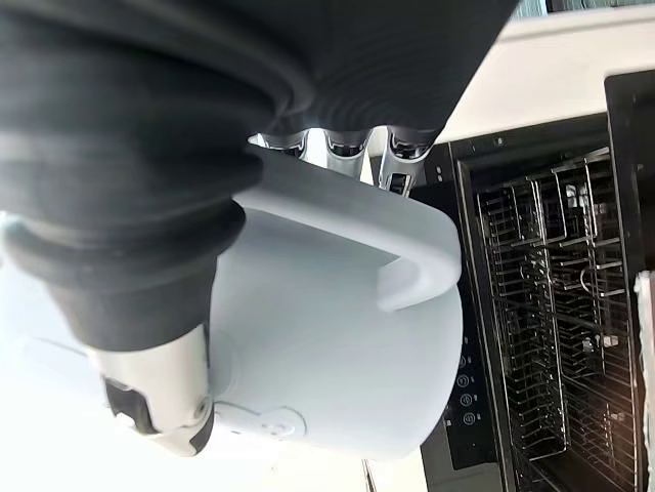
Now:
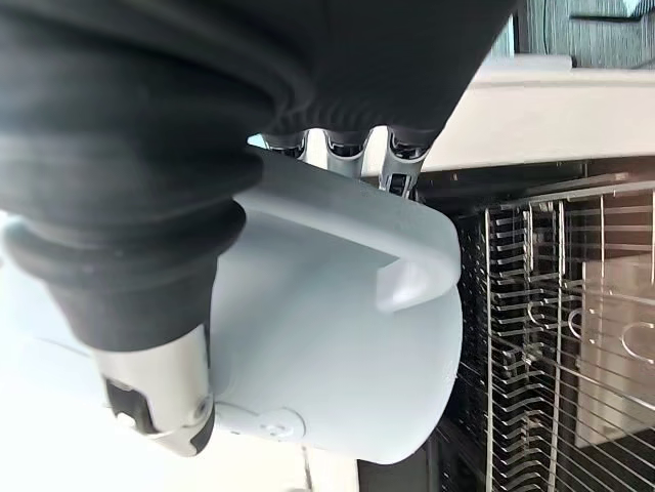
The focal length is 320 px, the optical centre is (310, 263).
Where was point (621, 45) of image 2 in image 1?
out of view
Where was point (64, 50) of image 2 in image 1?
on the gripper
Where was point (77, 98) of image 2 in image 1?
on the gripper
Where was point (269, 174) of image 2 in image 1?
on the gripper
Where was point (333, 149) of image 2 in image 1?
on the gripper
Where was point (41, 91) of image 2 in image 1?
on the gripper
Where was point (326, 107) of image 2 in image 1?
on the gripper
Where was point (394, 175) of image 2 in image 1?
on the gripper
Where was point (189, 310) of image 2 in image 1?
on the gripper
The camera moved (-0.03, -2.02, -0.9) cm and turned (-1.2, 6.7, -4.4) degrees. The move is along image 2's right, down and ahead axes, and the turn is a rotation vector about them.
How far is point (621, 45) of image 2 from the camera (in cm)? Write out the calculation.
Match in image 1: out of view, so can't triangulate
Estimated depth: about 68.9 cm
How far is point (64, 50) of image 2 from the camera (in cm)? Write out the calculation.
Match in image 1: it moves with the camera, so can't triangulate
Estimated depth: about 3.7 cm
